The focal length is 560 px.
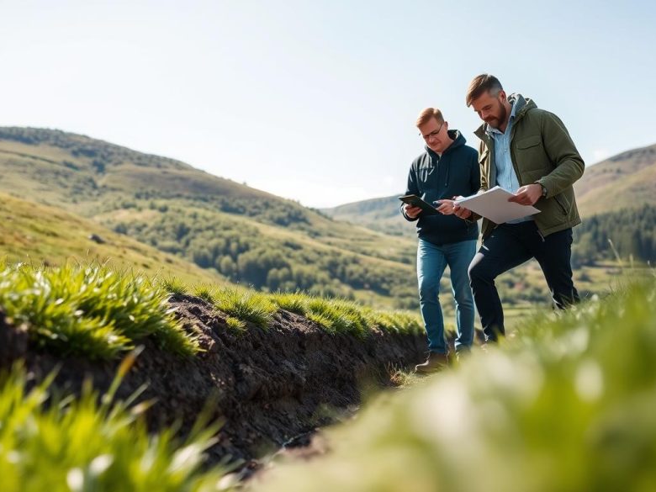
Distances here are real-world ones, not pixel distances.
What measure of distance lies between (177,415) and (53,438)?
2.14 metres

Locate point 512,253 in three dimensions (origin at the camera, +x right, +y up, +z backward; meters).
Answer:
(2.24, -0.09, -6.69)

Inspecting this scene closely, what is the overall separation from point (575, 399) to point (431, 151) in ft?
24.9

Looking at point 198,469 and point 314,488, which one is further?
point 198,469

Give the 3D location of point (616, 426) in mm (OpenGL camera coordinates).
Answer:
(659, -413, -1244)

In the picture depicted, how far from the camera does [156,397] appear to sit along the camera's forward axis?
4253 mm

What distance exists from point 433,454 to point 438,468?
0.05 m

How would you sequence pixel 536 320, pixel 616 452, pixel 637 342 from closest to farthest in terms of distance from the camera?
pixel 616 452, pixel 637 342, pixel 536 320

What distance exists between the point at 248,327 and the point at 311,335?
1.49 m

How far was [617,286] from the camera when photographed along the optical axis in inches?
192

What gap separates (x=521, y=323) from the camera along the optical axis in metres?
4.48

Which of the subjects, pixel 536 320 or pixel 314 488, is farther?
pixel 536 320

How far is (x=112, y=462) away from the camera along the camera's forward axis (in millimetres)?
2221

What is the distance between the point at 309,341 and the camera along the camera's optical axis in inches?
305

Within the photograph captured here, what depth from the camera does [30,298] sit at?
4005 millimetres

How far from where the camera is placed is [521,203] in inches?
238

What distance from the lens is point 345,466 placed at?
5.08ft

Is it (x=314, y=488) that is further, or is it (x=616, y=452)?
(x=314, y=488)

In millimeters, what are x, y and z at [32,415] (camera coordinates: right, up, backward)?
(-1218, -702, -2407)

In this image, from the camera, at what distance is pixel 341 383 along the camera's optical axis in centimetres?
776

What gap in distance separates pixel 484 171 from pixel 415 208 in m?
1.15

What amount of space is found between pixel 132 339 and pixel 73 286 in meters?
0.58

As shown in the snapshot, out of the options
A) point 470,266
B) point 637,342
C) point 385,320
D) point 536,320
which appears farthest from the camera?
point 385,320
